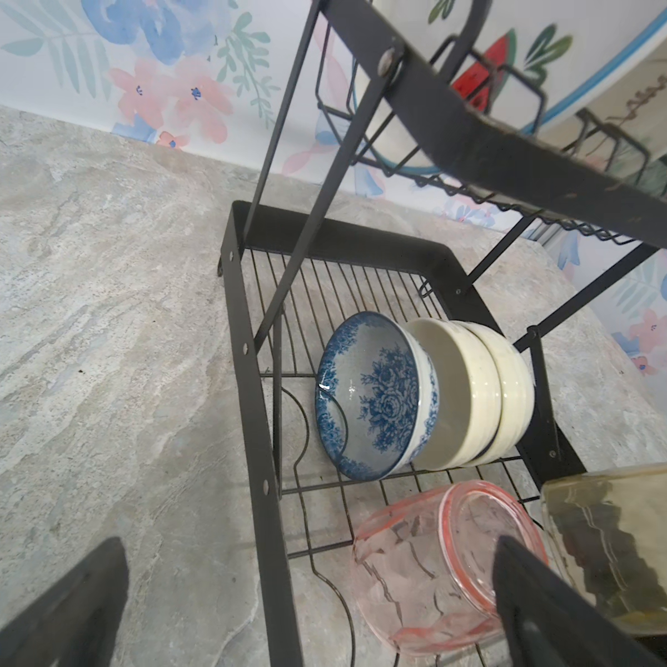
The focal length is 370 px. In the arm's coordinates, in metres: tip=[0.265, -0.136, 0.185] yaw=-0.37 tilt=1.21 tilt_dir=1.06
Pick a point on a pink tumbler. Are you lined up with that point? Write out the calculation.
Pink tumbler: pixel (432, 566)
Going straight down, the gripper lands at: (199, 637)
Gap right in the image ≈ 0.102 m
Gap up in the image ≈ 0.022 m
Image right, in the arm's axes = (cos(yaw), sin(yaw)) = (cos(-0.37), sin(-0.37)) = (0.932, -0.362)
Image up, in the arm's axes = (-sin(yaw), cos(yaw)) = (0.362, 0.932)
Move = gap right × image right + gap up × image up = 0.102 × (0.932, -0.362) + 0.022 × (0.362, 0.932) = (0.103, -0.016) m
New position = tip + move = (0.265, -0.136) + (0.103, -0.016) = (0.368, -0.152) m
Length of the move = √(0.103² + (-0.016)²) = 0.104 m
Lined up (within 0.02 m)? 0.104 ≥ 0.02, so no
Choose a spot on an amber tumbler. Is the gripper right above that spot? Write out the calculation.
Amber tumbler: pixel (651, 549)
Going straight down, the gripper lands at: (199, 637)
Gap right in the image ≈ 0.205 m
Gap up in the image ≈ 0.027 m
Image right, in the arm's axes = (cos(yaw), sin(yaw)) = (cos(-0.37), sin(-0.37)) = (0.932, -0.362)
Image up, in the arm's axes = (-sin(yaw), cos(yaw)) = (0.362, 0.932)
Move = gap right × image right + gap up × image up = 0.205 × (0.932, -0.362) + 0.027 × (0.362, 0.932) = (0.201, -0.049) m
New position = tip + move = (0.265, -0.136) + (0.201, -0.049) = (0.466, -0.185) m
Length of the move = √(0.201² + (-0.049)²) = 0.207 m
Lined up (within 0.02 m)? 0.207 ≥ 0.02, so no
